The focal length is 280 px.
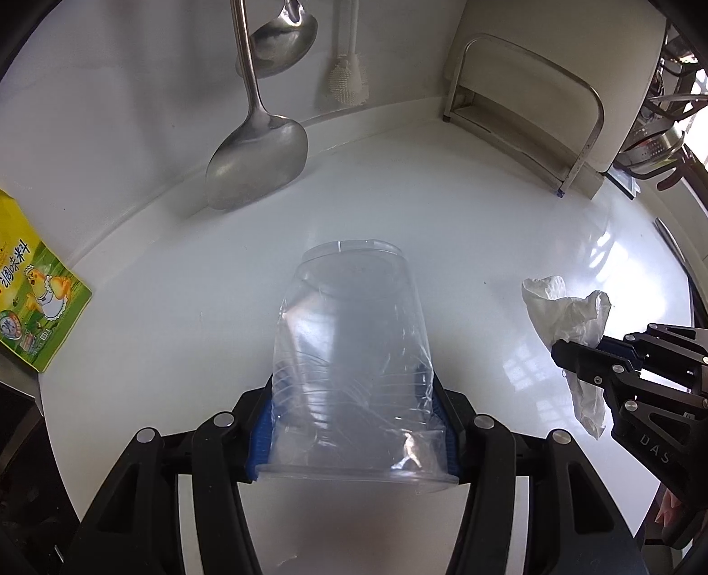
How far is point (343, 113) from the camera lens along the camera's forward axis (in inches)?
10.88

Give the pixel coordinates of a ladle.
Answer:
(281, 44)

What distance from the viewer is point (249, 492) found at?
0.420 feet

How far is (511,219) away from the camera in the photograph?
25.7cm

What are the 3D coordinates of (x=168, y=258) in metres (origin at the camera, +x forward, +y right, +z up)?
(0.216, -0.172, 0.028)

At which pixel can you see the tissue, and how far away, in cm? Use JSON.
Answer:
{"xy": [567, 312], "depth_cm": 12.1}

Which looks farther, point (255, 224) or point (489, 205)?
point (489, 205)

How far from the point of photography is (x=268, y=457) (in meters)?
0.07

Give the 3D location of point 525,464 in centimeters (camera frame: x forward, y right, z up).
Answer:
(5.9, 5.2, -5.3)

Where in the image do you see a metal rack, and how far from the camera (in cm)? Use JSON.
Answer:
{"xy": [530, 116], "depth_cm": 26.4}

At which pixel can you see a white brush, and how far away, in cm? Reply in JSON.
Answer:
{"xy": [346, 80], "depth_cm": 23.2}

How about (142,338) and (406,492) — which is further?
(142,338)

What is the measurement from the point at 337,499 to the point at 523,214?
1.047ft

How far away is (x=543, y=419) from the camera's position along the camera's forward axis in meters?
0.15

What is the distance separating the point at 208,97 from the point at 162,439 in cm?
24.9

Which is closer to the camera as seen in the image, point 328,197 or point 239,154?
point 239,154

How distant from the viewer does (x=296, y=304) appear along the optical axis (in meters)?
0.14

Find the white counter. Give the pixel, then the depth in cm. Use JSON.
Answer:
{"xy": [443, 220], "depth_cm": 24.8}

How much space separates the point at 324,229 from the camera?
23.5 centimetres

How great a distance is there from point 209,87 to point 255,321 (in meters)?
0.20

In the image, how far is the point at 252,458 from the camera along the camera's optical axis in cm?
6.6

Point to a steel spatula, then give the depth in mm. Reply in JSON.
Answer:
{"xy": [259, 167], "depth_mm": 201}

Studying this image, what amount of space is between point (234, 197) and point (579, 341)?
27.5cm
